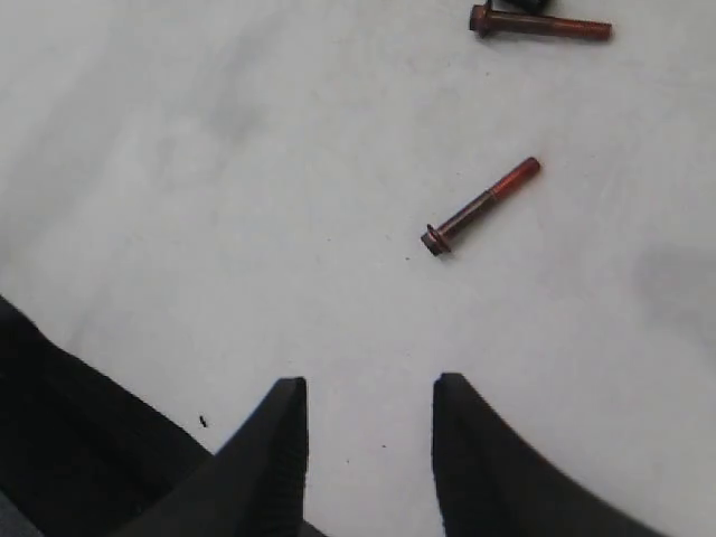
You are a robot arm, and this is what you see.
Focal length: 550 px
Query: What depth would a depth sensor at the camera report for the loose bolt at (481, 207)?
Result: 304 mm
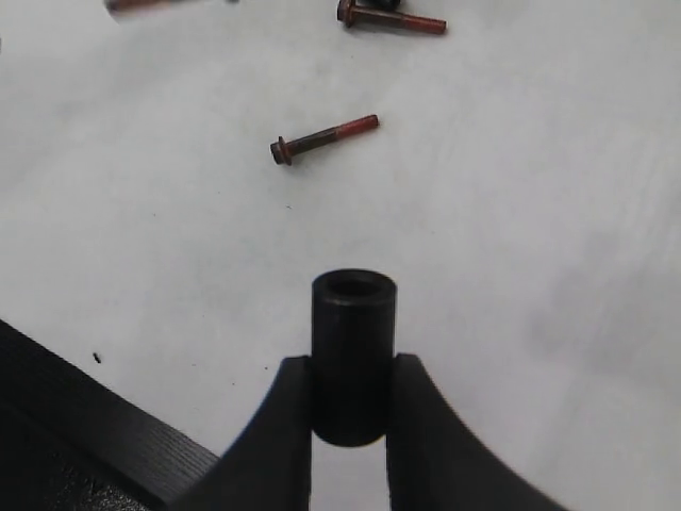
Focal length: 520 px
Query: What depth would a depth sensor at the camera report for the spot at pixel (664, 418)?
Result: 293 mm
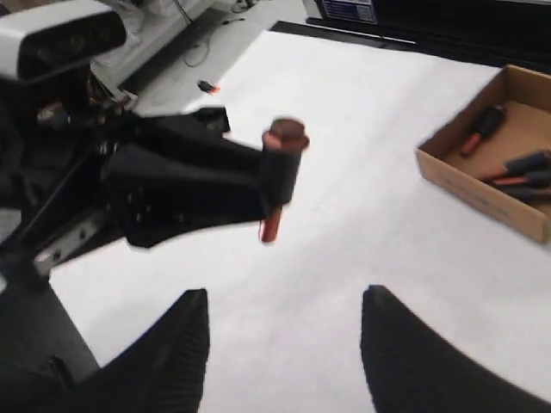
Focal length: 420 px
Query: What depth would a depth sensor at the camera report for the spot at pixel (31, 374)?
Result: 577 mm
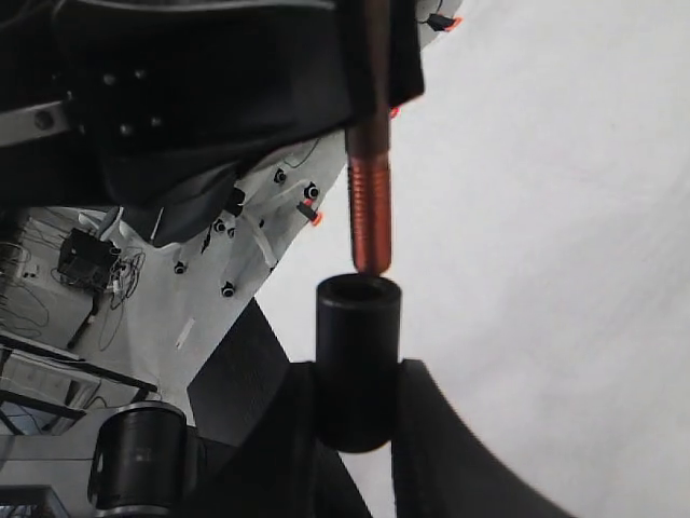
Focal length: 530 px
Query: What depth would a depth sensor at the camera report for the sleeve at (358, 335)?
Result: 101 mm
